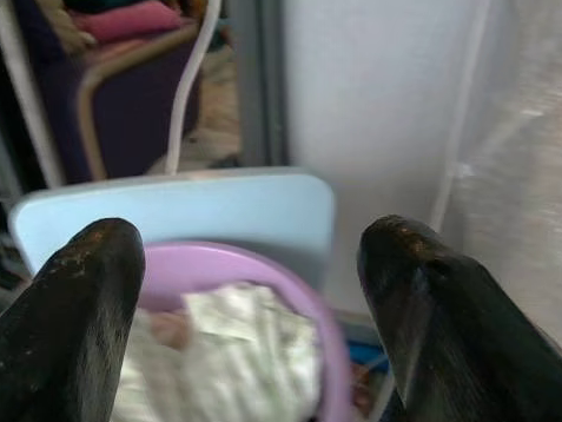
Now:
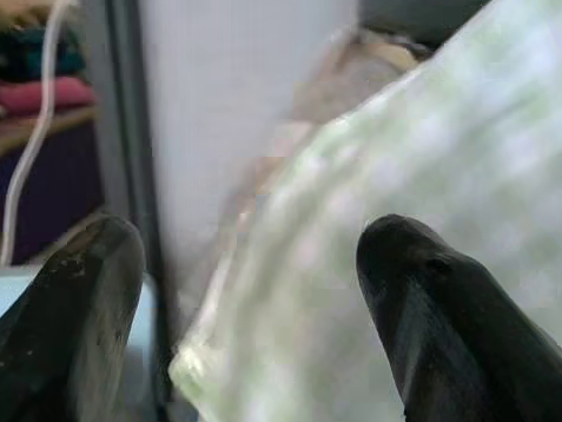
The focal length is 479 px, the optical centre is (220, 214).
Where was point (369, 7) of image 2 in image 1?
out of view
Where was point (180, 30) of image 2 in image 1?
out of view
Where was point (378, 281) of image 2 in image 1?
on the gripper
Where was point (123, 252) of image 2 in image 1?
on the gripper
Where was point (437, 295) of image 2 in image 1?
on the gripper
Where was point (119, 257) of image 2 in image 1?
on the gripper
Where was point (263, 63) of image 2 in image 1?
out of view
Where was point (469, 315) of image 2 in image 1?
on the gripper
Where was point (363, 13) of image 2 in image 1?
out of view
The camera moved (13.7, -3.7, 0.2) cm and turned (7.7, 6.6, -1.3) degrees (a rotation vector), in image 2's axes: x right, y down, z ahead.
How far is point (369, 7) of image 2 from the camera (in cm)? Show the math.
In image 1: out of view, so can't triangulate
Depth by eye: about 48.2 cm
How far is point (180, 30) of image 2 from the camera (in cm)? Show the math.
In image 1: out of view, so can't triangulate
Depth by eye: about 72.4 cm
